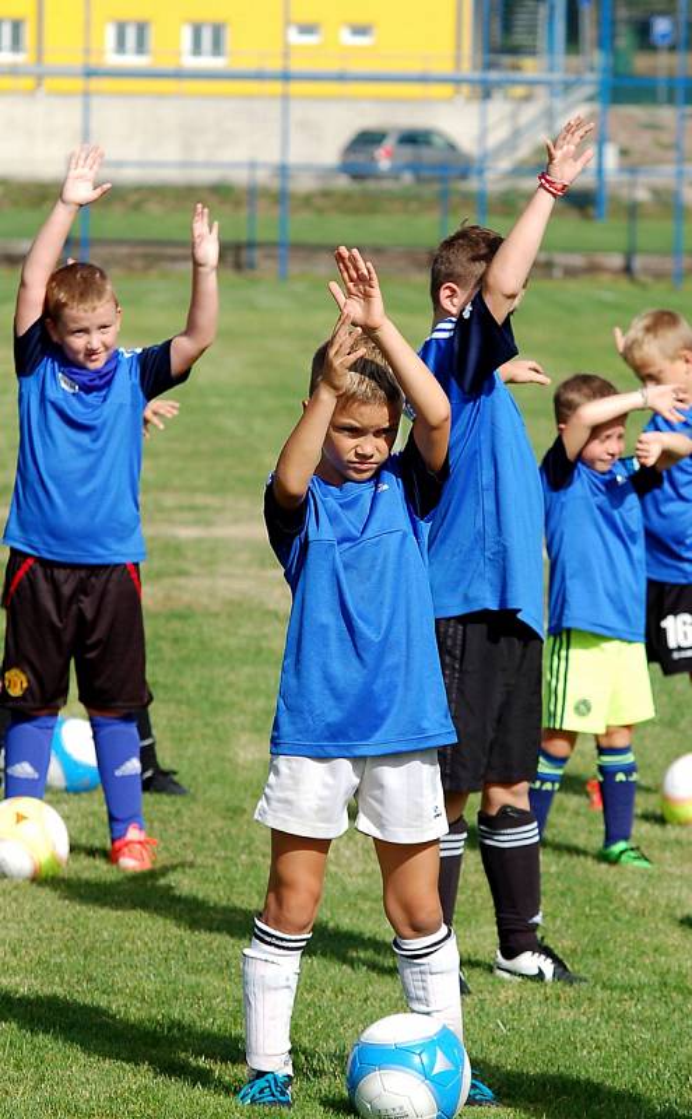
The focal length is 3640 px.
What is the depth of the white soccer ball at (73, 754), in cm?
1493.7
